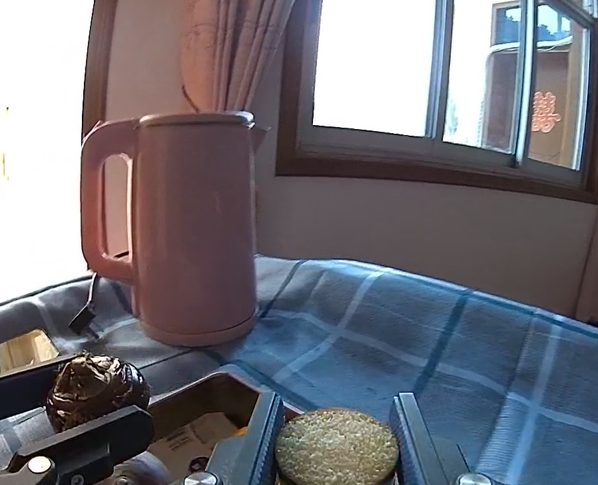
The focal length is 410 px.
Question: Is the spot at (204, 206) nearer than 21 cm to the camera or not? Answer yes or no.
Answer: no

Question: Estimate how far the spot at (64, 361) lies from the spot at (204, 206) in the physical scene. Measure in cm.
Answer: 24.9

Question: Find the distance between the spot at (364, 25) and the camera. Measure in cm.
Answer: 125.2

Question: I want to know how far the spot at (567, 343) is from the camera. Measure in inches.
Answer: 12.5

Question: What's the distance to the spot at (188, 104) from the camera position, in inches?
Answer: 40.4

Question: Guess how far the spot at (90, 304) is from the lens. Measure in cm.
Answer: 41.7

